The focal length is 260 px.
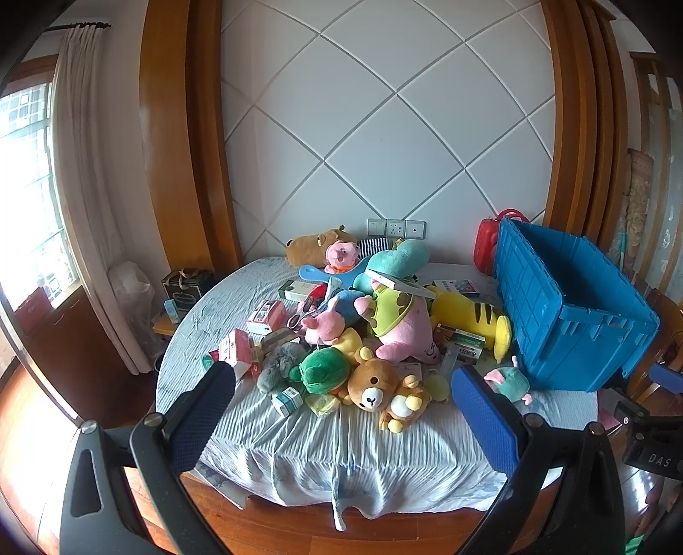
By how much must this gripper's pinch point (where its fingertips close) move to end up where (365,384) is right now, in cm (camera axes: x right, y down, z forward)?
(5.0, 16.1, 38.2)

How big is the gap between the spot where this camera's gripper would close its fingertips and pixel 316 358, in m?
0.455

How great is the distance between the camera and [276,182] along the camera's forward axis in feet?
3.527

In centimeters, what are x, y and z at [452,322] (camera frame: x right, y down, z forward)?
(30.9, 9.2, 67.9)

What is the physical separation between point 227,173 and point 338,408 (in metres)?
1.045

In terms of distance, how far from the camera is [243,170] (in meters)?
1.052

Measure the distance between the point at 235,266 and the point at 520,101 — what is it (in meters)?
1.558

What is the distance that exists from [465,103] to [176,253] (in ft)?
4.986

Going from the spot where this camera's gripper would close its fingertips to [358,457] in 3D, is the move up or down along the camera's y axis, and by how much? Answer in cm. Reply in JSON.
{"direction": "down", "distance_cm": 31.1}

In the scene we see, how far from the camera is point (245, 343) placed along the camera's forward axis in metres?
0.643

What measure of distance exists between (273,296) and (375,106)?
2.810 ft

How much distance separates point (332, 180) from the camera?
1.052 metres

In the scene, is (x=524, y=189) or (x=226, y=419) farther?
(x=524, y=189)

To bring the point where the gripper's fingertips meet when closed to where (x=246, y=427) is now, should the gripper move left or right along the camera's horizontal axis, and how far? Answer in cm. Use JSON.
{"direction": "left", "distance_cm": 21.5}

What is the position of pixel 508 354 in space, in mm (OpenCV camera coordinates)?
(499, 195, 647)

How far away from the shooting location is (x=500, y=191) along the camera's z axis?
96.3 cm

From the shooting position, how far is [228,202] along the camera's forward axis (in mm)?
1056

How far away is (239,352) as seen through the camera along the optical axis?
23.67 inches

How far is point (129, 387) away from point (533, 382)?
7.524ft

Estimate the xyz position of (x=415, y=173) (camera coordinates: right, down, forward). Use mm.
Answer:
(313, -484, 993)

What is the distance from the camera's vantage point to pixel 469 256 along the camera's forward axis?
3.781 ft

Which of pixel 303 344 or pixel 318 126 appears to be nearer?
pixel 303 344

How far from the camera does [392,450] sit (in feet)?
1.527

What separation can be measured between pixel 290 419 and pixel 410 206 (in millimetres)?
942

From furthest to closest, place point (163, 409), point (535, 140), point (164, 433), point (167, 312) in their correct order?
point (167, 312) > point (535, 140) > point (163, 409) > point (164, 433)

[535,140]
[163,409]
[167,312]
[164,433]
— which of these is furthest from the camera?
[167,312]

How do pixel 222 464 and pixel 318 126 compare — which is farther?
pixel 318 126
